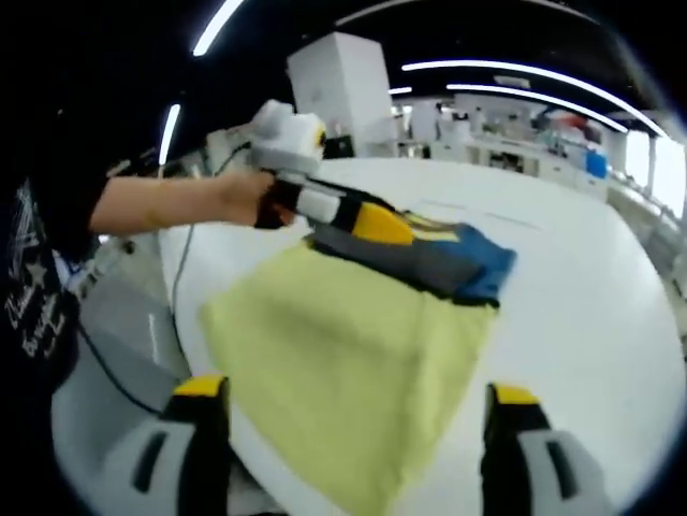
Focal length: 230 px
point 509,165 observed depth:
3.27 m.
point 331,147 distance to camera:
2.39 m.
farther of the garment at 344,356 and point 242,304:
Point 242,304.
